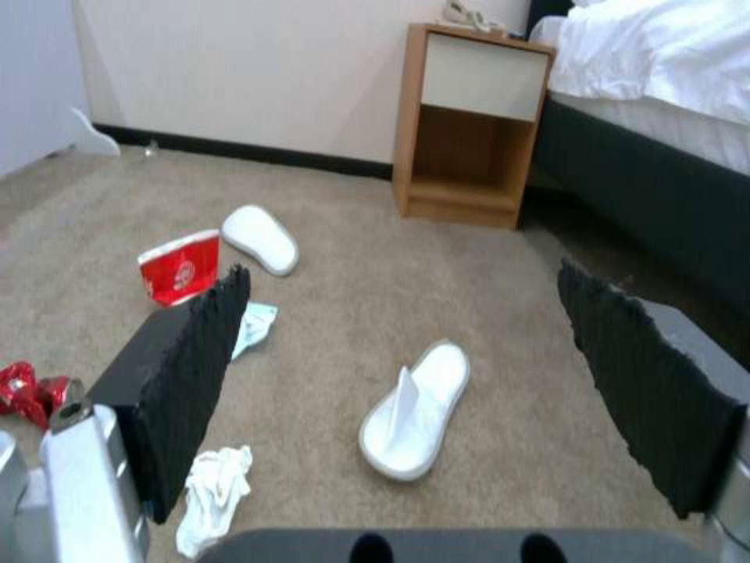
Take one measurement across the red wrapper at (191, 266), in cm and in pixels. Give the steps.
True size ≈ 14.2 cm
Opposite edges: (145, 282), (218, 258)
Size in the image = √((218 - 145)² + (282 - 258)²) = 77 px
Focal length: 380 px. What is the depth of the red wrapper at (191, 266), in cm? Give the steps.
Distance = focal length × true size / size in the image = 380 × 14.2 / 77 = 70.1 cm
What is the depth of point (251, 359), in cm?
66.4
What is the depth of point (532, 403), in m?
0.687
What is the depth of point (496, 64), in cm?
110.6
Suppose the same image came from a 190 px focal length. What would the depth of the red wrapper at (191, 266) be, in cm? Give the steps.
Distance = focal length × true size / size in the image = 190 × 14.2 / 77 = 35.0 cm
